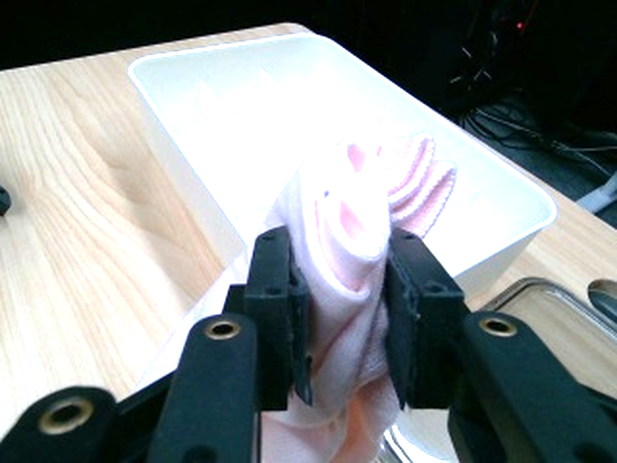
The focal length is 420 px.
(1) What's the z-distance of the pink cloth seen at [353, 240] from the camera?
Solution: around 8.7 centimeters
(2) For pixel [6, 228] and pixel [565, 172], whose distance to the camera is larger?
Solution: pixel [565, 172]
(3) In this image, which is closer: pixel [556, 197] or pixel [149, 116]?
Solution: pixel [149, 116]
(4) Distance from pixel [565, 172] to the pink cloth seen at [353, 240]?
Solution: around 173.5 centimeters
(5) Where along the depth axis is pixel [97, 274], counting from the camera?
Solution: around 28.5 centimeters
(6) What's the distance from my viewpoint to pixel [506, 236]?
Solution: around 30.8 centimeters
